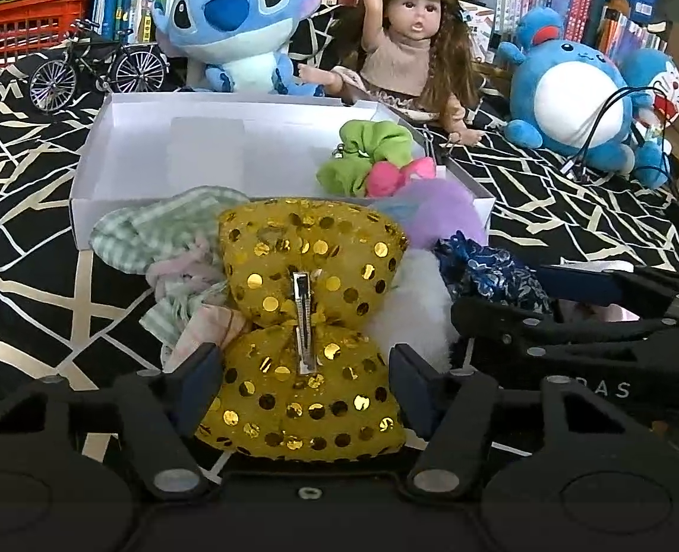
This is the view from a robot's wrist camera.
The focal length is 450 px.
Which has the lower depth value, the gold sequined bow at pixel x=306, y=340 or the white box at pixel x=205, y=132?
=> the gold sequined bow
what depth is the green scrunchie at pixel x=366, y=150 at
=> 34.5 cm
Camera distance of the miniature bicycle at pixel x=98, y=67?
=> 43.0 cm
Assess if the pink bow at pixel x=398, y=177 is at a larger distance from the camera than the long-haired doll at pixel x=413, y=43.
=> nope
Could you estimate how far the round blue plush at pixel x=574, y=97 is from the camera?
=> 54.3 cm
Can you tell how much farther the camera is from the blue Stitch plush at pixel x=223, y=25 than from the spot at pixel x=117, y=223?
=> 20.3 cm
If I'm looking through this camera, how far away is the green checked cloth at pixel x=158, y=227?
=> 18.8 cm
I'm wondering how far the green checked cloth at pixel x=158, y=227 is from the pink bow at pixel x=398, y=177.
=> 17.2 cm
